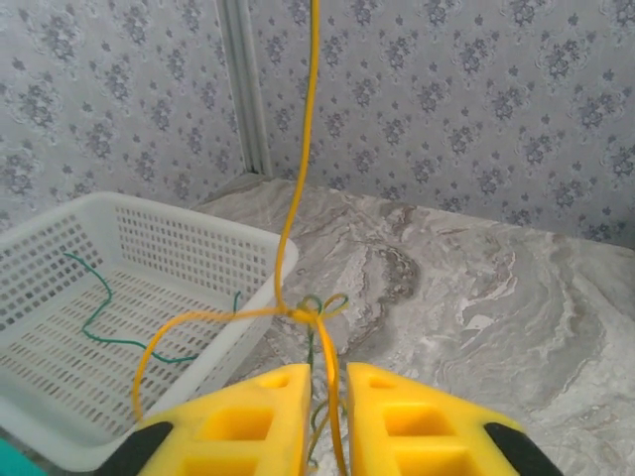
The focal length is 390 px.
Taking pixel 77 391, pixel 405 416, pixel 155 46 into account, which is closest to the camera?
pixel 405 416

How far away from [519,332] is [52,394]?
49.6 cm

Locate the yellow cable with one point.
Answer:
(298, 188)

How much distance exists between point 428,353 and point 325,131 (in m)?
0.481

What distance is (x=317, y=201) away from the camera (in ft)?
2.266

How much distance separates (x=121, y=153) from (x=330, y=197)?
1.121 feet

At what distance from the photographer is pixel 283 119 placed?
0.780m

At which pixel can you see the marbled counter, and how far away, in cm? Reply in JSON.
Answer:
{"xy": [477, 327], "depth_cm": 43.8}

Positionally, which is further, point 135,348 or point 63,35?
point 63,35

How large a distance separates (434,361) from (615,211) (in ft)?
1.354

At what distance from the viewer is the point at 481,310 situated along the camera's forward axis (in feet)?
1.502

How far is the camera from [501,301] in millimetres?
468

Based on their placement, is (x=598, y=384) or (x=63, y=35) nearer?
(x=598, y=384)

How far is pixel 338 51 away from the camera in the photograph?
65.4 cm

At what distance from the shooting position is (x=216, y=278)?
0.479 metres

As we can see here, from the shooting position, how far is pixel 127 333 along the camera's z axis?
449mm

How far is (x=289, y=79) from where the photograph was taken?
727 millimetres

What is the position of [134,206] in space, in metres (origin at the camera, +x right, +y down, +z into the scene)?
(-0.246, -0.042, 0.507)

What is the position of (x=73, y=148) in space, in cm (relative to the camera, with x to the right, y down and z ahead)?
(-33.0, -12.0, 51.2)

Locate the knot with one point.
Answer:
(302,315)
